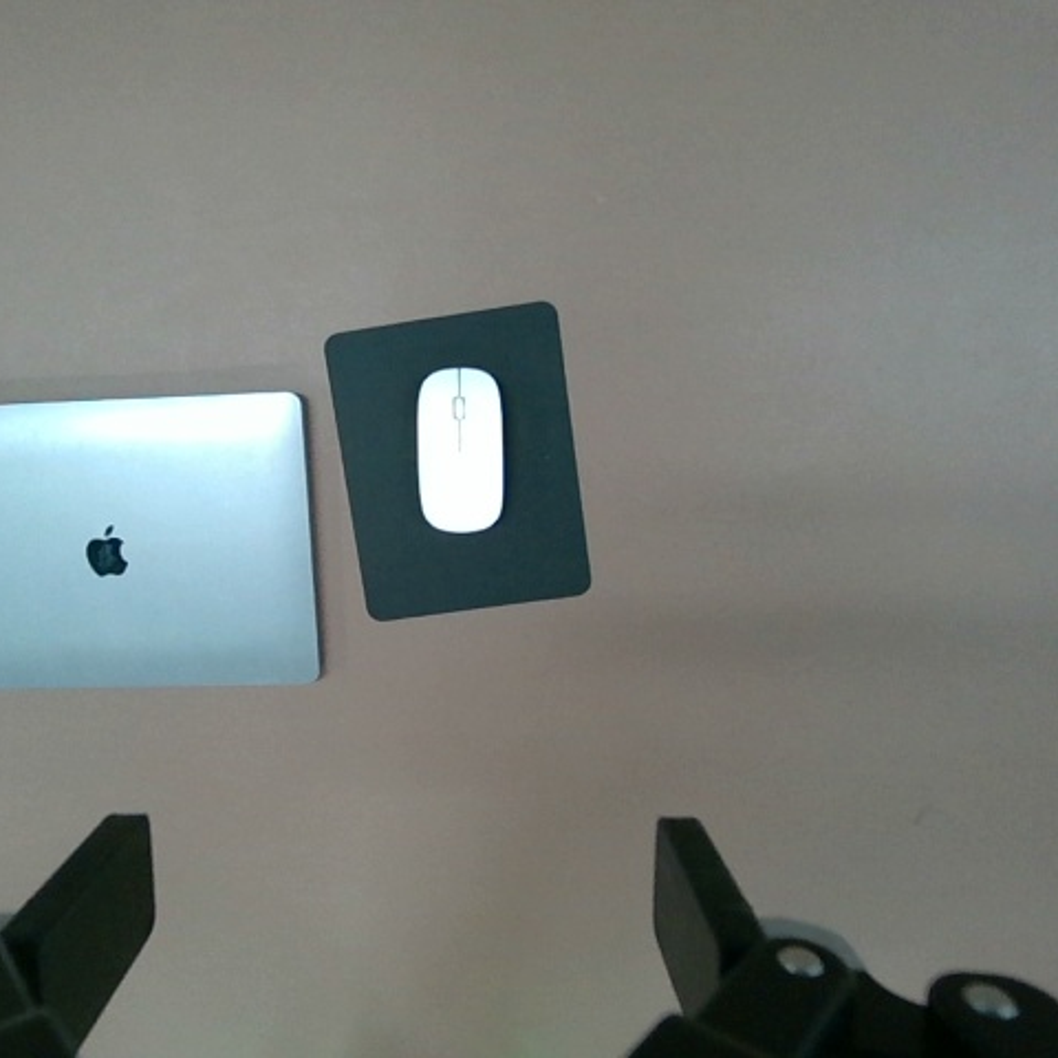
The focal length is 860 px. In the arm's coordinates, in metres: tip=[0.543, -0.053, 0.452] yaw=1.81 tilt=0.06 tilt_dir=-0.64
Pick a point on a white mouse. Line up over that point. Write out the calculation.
White mouse: at (461, 448)
Where the gripper would land: (470, 546)
Error right in the image ≈ -0.004 m
Error up in the image ≈ 0.071 m
Image right, in the arm's axes = (cos(yaw), sin(yaw)) = (cos(1.81), sin(1.81)) = (-0.237, 0.972)
Image up, in the arm's axes = (-sin(yaw), cos(yaw)) = (-0.972, -0.237)
Move = error right * image right + error up * image up = -0.004 * (-0.237, 0.972) + 0.071 * (-0.972, -0.237) = (-0.068, -0.021) m
Target = tip + move = (0.543, -0.053) + (-0.068, -0.021) = (0.475, -0.074) m
Length of the move = sqrt((-0.068)^2 + (-0.021)^2) = 0.071 m
Lined up before the move (within 0.02 m)? 0.071 >= 0.02, so no
